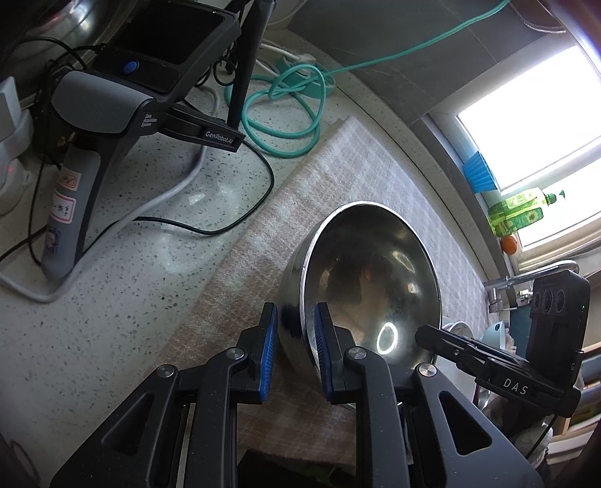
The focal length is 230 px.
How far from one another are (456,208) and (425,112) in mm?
261

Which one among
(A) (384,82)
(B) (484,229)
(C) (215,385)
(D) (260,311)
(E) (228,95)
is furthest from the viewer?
(B) (484,229)

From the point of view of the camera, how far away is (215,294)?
147mm

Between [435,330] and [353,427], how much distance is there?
12.8 centimetres

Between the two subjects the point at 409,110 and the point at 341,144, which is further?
the point at 409,110

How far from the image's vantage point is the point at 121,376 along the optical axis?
118 mm

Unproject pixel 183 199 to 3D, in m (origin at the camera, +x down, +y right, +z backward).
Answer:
(-0.045, -0.102, -0.188)

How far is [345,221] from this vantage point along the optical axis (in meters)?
0.159

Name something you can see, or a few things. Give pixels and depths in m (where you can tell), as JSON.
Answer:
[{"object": "window", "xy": [526, 124]}, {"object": "pale speckled countertop", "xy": [124, 330], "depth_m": 0.132}, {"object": "green plastic bottle", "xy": [520, 214]}, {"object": "coiled teal cable", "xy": [286, 113]}]

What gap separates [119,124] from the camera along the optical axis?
77mm

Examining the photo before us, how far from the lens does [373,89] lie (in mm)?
388

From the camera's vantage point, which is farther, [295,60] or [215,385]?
[295,60]

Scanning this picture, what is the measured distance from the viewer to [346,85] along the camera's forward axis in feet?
1.293

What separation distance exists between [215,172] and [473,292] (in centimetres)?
53.8

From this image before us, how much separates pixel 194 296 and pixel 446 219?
0.558 meters

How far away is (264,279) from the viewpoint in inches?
6.90

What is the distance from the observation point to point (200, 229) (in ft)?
0.622

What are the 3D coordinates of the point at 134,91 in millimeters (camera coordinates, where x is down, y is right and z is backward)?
(-86, -88, -79)
